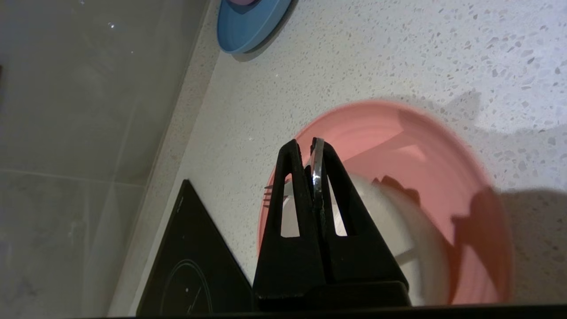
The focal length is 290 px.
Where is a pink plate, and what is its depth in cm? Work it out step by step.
Position in the image: (398, 149)
Edge pixels: (337, 107), (512, 278)
Span in the image = sqrt((512 - 337)^2 + (278 - 107)^2) = 245 px
Physical span: about 15.8 cm
Distance = focal length * physical span / span in the image = 290 * 15.8 / 245 = 18.7 cm
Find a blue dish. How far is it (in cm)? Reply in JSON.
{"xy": [246, 23], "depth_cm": 41.7}
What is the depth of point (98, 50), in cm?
42.7
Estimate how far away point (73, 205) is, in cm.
49.7
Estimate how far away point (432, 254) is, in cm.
17.0
